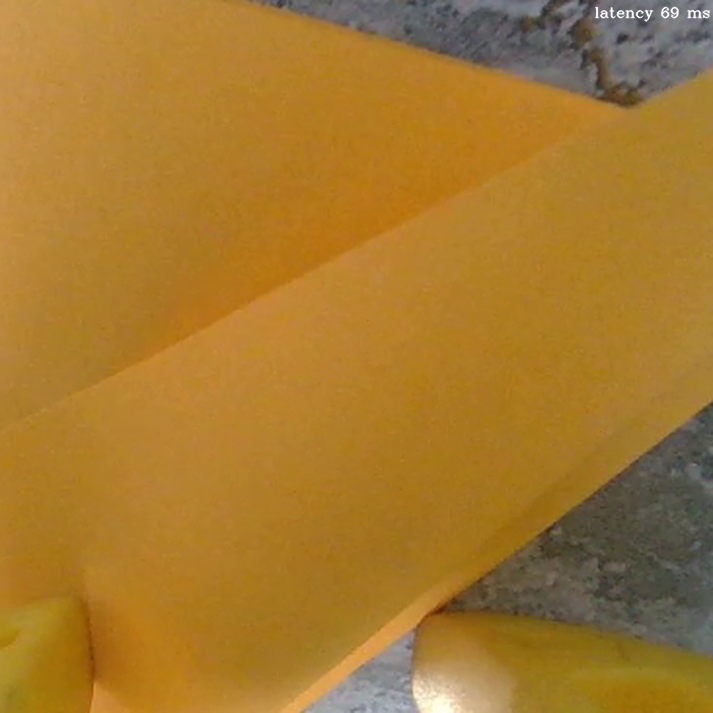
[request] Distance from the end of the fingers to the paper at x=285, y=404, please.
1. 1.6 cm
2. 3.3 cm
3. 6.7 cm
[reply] 2
